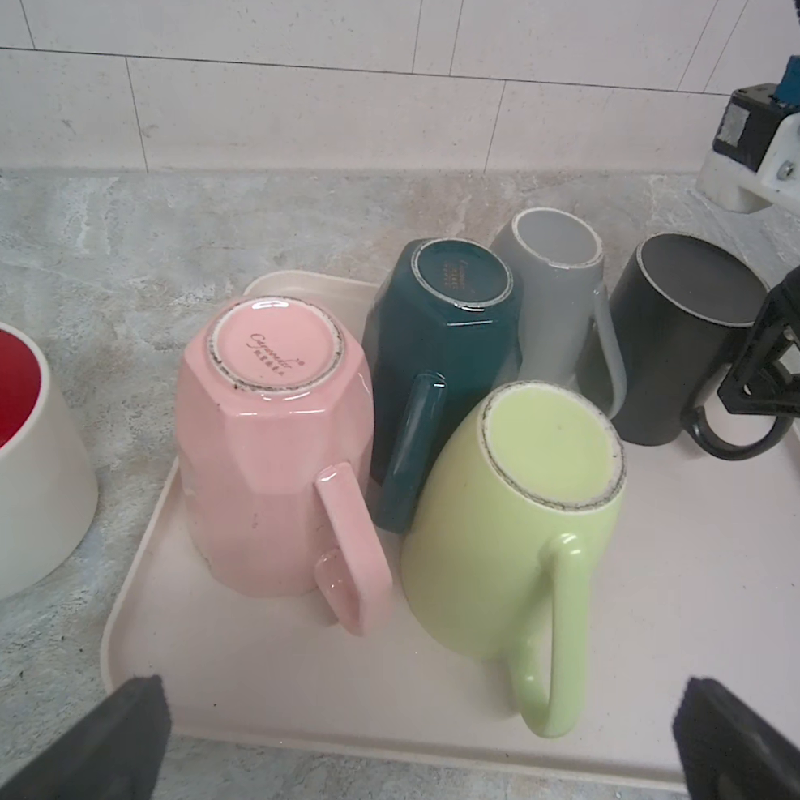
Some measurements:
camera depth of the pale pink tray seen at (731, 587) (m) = 0.297
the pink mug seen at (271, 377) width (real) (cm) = 7.0
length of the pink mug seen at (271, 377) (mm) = 124
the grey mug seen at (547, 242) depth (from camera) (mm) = 289
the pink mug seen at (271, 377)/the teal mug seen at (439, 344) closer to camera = pink mug
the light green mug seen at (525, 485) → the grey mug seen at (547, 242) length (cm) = 14.9
